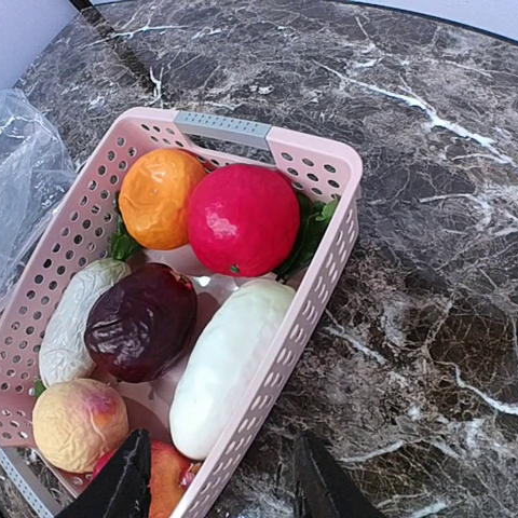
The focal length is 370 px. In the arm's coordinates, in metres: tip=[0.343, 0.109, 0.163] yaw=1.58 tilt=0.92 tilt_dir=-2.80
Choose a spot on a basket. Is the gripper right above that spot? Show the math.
Basket: at (323, 167)
Spot straight below the gripper: (313, 423)
Offset right in the picture ≈ 0.030 m
Offset up in the picture ≈ 0.143 m
Picture right, in the arm's axes = (cos(yaw), sin(yaw)) = (cos(1.58), sin(1.58)) = (-0.009, 1.000)
Picture up, in the arm's axes = (-sin(yaw), cos(yaw)) = (-1.000, -0.009)
Move = offset right * picture right + offset up * picture up = 0.030 * (-0.009, 1.000) + 0.143 * (-1.000, -0.009) = (-0.143, 0.029) m
New position = tip + move = (0.343, 0.109) + (-0.143, 0.029) = (0.200, 0.138) m
Length of the move = sqrt((-0.143)^2 + 0.029^2) = 0.146 m
Lined up (within 0.02 m)? 0.146 >= 0.02, so no
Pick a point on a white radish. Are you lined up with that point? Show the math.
White radish: at (229, 351)
Spot straight below the gripper: (313, 423)
Offset right in the picture ≈ -0.038 m
Offset up in the picture ≈ 0.045 m
Picture right, in the arm's axes = (cos(yaw), sin(yaw)) = (cos(1.58), sin(1.58)) = (-0.009, 1.000)
Picture up, in the arm's axes = (-sin(yaw), cos(yaw)) = (-1.000, -0.009)
Move = offset right * picture right + offset up * picture up = -0.038 * (-0.009, 1.000) + 0.045 * (-1.000, -0.009) = (-0.045, -0.038) m
New position = tip + move = (0.343, 0.109) + (-0.045, -0.038) = (0.298, 0.071) m
Length of the move = sqrt((-0.045)^2 + (-0.038)^2) = 0.059 m
Lined up (within 0.02 m)? 0.059 >= 0.02, so no
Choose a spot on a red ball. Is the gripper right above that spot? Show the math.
Red ball: at (244, 209)
Spot straight below the gripper: (313, 423)
Offset right in the picture ≈ -0.020 m
Offset up in the picture ≈ 0.123 m
Picture right, in the arm's axes = (cos(yaw), sin(yaw)) = (cos(1.58), sin(1.58)) = (-0.009, 1.000)
Picture up, in the arm's axes = (-sin(yaw), cos(yaw)) = (-1.000, -0.009)
Move = offset right * picture right + offset up * picture up = -0.020 * (-0.009, 1.000) + 0.123 * (-1.000, -0.009) = (-0.123, -0.021) m
New position = tip + move = (0.343, 0.109) + (-0.123, -0.021) = (0.220, 0.088) m
Length of the move = sqrt((-0.123)^2 + (-0.021)^2) = 0.125 m
Lined up (within 0.02 m)? 0.125 >= 0.02, so no
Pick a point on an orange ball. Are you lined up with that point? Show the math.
Orange ball: at (160, 182)
Spot straight below the gripper: (313, 423)
Offset right in the picture ≈ -0.089 m
Offset up in the picture ≈ 0.172 m
Picture right, in the arm's axes = (cos(yaw), sin(yaw)) = (cos(1.58), sin(1.58)) = (-0.009, 1.000)
Picture up, in the arm's axes = (-sin(yaw), cos(yaw)) = (-1.000, -0.009)
Move = offset right * picture right + offset up * picture up = -0.089 * (-0.009, 1.000) + 0.172 * (-1.000, -0.009) = (-0.171, -0.091) m
New position = tip + move = (0.343, 0.109) + (-0.171, -0.091) = (0.172, 0.018) m
Length of the move = sqrt((-0.171)^2 + (-0.091)^2) = 0.194 m
Lined up (within 0.02 m)? 0.194 >= 0.02, so no
